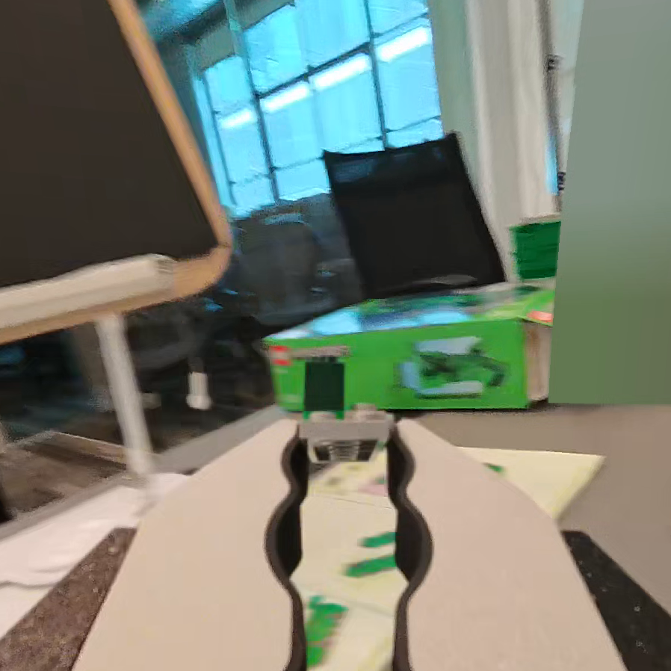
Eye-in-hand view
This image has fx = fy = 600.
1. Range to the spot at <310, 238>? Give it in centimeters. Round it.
419 centimeters
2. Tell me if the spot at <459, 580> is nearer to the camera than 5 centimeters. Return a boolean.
false
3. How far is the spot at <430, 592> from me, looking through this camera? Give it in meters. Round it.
0.08 meters
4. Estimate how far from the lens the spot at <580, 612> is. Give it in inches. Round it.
3 inches
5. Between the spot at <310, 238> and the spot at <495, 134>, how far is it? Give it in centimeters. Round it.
144 centimeters
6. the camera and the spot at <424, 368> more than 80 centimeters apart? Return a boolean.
false
